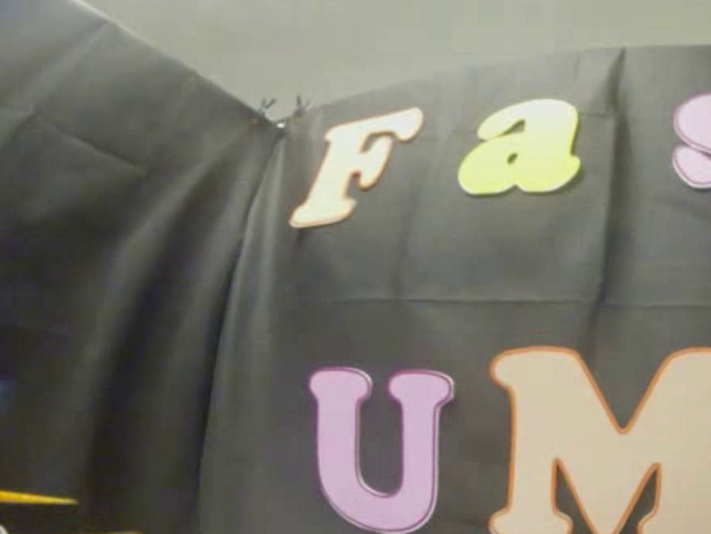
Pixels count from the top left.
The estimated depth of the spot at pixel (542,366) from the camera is 67.7 cm.
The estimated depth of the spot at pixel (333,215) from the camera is 108.0 cm.
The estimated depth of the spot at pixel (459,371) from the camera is 75.9 cm.
